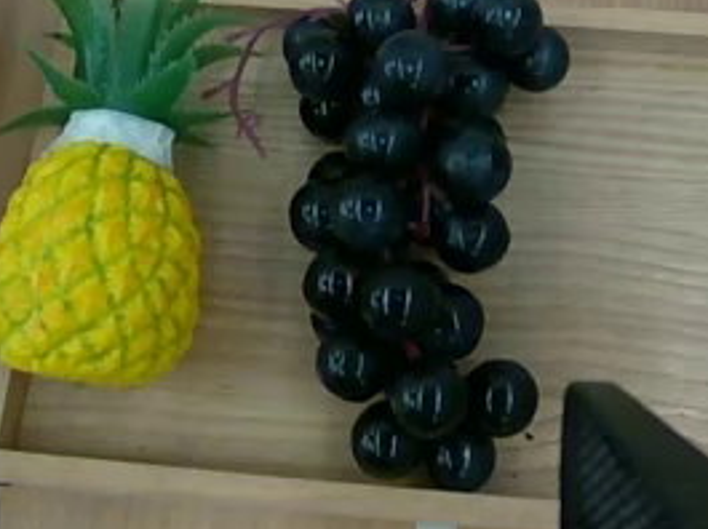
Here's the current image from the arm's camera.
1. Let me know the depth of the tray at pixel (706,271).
~31.5 centimetres
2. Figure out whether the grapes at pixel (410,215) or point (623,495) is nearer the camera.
point (623,495)
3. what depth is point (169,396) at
~31.7 centimetres
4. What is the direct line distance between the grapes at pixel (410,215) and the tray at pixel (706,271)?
~9.9 centimetres
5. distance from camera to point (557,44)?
~30.3 centimetres
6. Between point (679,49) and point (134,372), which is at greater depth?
point (679,49)
